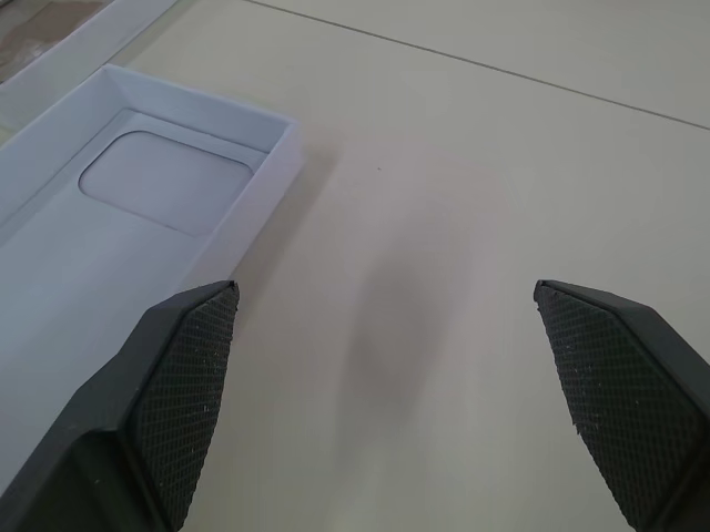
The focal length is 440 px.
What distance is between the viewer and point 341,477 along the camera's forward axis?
14.6 cm

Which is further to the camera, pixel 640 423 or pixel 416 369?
pixel 416 369

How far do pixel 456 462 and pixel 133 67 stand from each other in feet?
0.906

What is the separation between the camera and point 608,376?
2.92 inches

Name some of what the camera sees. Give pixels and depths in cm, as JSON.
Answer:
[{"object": "lid", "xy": [166, 182], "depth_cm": 21.8}]

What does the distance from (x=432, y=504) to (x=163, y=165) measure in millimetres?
196

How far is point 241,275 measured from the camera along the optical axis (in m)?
0.190

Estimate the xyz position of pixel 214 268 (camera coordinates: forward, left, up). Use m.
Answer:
(0.163, 0.050, -0.001)

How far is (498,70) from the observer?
0.264 meters

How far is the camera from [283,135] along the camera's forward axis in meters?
0.186

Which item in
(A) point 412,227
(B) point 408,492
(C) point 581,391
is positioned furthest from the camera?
(A) point 412,227

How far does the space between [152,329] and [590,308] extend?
7.7 cm

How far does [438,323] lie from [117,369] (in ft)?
0.442

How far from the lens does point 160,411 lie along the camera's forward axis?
0.205 feet

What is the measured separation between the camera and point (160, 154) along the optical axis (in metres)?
0.227

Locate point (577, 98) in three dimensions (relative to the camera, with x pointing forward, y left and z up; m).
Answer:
(0.250, -0.131, 0.097)

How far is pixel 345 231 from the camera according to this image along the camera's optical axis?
0.653 feet

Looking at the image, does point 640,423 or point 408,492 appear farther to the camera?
point 408,492
